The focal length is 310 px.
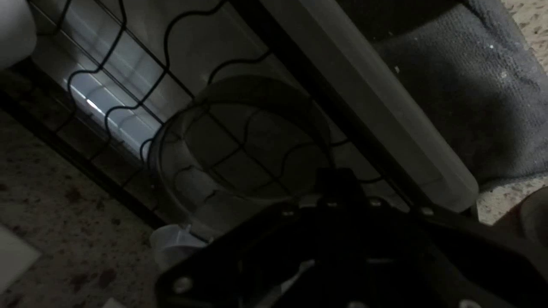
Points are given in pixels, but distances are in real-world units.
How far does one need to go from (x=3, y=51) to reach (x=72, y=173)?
0.119 meters

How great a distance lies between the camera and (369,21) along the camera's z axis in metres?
0.200

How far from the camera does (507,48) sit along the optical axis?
189mm

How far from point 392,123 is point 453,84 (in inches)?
2.15

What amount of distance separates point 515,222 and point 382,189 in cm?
14.3

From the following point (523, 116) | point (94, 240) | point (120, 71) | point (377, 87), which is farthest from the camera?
point (94, 240)

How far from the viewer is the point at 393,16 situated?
7.67 inches

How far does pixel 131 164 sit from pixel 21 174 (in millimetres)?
85

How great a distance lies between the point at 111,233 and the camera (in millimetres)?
292

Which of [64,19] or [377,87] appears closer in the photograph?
[377,87]

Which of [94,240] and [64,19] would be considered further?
[94,240]

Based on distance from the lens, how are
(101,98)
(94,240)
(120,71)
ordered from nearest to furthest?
1. (120,71)
2. (101,98)
3. (94,240)

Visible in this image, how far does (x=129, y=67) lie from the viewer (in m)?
0.230

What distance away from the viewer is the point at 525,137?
0.214m

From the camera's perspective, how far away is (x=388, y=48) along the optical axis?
0.207 meters

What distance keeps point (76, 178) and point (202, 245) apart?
157 mm

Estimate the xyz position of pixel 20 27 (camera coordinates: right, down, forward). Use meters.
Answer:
(-0.170, -0.084, 0.209)

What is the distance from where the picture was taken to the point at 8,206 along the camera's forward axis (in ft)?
0.834

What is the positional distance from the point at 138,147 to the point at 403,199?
0.227 m

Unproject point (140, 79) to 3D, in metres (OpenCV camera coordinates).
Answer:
(-0.101, -0.056, 0.233)

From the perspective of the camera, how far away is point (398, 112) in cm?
19.0

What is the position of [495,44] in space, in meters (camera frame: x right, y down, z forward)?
(0.129, -0.065, 0.185)

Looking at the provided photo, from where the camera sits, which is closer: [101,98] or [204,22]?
[204,22]
